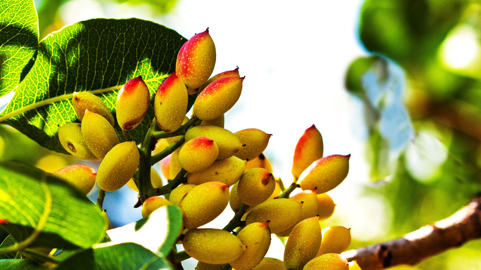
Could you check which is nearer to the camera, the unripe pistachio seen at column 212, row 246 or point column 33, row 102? The unripe pistachio seen at column 212, row 246.
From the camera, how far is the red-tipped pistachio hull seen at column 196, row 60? 0.232 metres.
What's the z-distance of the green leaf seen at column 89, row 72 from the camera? 0.260 metres.
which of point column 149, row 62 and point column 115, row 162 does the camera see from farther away Point column 149, row 62.
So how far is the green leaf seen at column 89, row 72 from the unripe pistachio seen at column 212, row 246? 0.098 metres.
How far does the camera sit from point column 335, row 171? 0.250 metres.
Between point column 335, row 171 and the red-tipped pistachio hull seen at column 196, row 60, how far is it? 0.067 metres.
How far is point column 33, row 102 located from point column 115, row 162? 0.063 metres.
